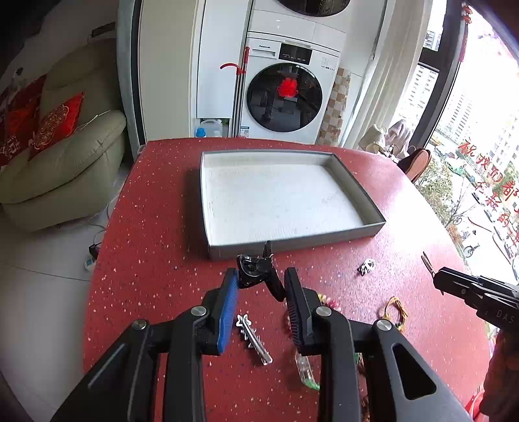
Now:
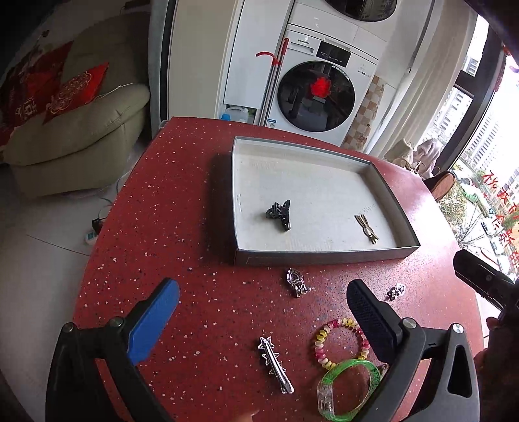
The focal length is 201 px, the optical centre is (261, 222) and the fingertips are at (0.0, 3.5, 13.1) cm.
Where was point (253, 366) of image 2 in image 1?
[235, 342]
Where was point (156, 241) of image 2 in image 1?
[147, 250]
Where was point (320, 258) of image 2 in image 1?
[286, 245]
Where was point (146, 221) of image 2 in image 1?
[136, 235]
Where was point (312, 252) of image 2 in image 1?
[276, 240]
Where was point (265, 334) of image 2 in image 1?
[242, 313]
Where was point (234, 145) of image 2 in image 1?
[201, 160]
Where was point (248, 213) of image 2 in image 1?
[219, 215]
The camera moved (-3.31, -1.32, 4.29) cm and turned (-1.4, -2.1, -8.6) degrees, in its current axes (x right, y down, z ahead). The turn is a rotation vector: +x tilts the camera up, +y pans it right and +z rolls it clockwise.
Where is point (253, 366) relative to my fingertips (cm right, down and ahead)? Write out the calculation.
Match in image 1: (235, 342)
Lens distortion: too large to triangulate
Depth ≈ 15.3 cm
Right of the camera ≈ -0.8 cm
Down from the camera ≈ 13.6 cm
From the fingertips = (right, down, depth) − fingertips = (-0.8, 13.6, 15.3) − (0.0, 3.5, 13.1) = (-0.8, 10.1, 2.2) cm
Would the fingertips close on that exact spot? no
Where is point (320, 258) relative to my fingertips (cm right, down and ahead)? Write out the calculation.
Match in image 1: (286, 245)
Lens distortion: too large to triangulate
Depth ≈ 21.5 cm
Right of the camera ≈ 6.6 cm
Down from the camera ≈ 4.1 cm
From the fingertips = (right, down, depth) − fingertips = (6.6, 4.1, 21.5) − (0.0, 3.5, 13.1) = (6.6, 0.6, 8.4) cm
Would the fingertips close on that exact spot? no
